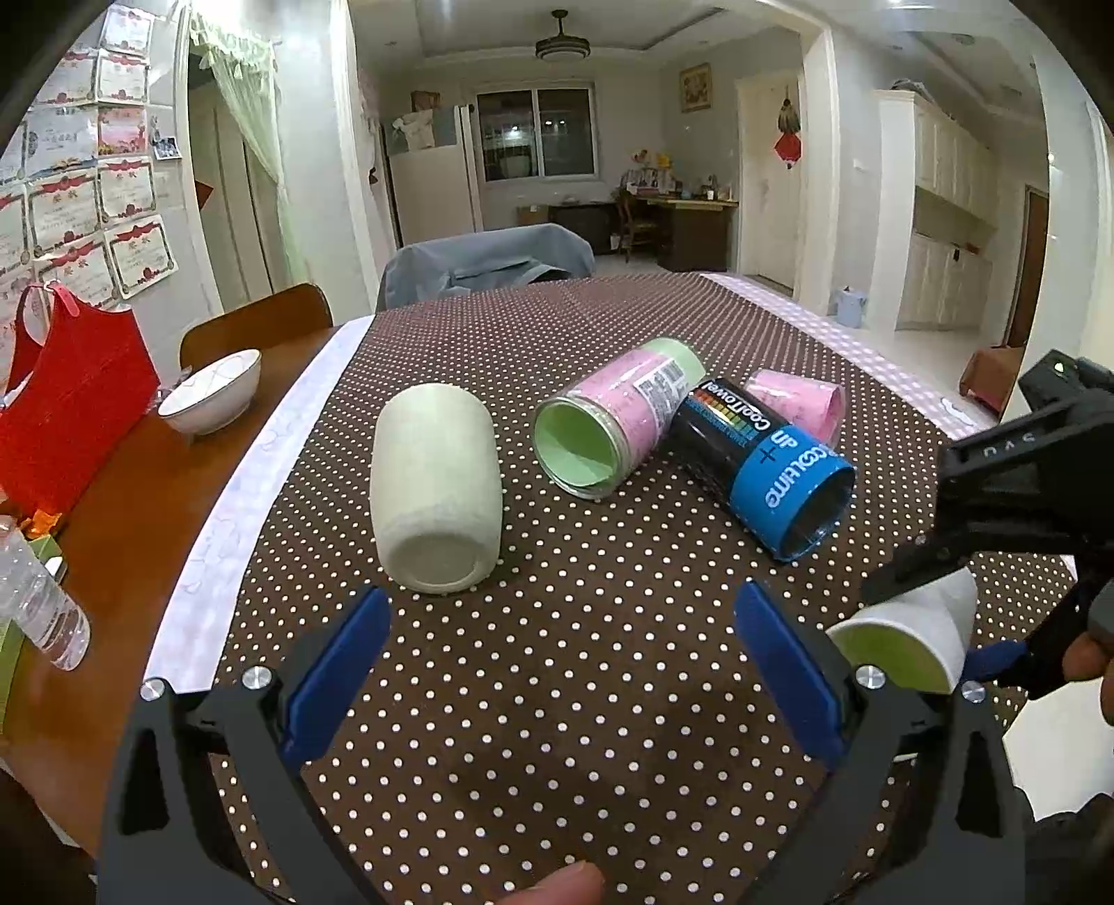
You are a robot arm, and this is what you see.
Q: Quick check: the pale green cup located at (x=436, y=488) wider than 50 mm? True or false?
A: True
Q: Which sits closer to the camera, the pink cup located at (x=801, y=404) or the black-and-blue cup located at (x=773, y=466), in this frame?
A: The black-and-blue cup
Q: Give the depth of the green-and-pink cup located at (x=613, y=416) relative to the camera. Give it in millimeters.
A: About 234 mm
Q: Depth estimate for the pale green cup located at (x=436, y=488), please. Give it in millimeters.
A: About 195 mm
